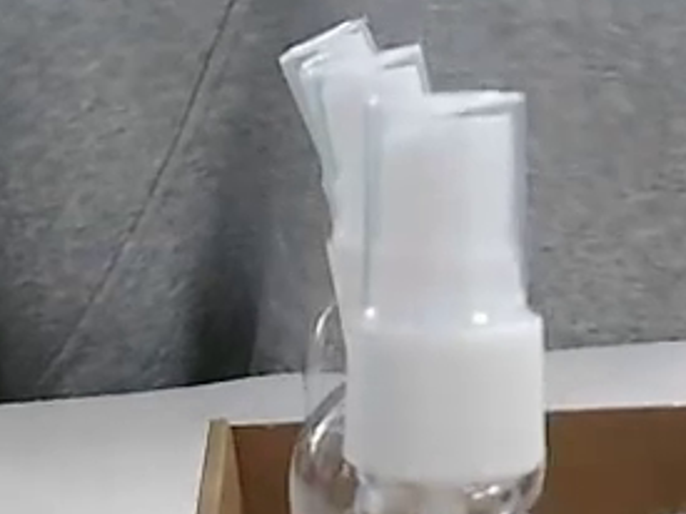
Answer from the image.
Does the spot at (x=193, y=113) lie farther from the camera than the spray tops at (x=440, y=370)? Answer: yes
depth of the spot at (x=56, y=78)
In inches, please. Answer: 16.3 in
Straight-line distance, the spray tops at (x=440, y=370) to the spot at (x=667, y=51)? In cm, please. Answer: 31.6 cm
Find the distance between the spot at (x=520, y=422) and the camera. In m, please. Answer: 0.132 m
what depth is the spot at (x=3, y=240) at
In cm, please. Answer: 44.2 cm
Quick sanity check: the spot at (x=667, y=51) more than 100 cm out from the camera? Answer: no
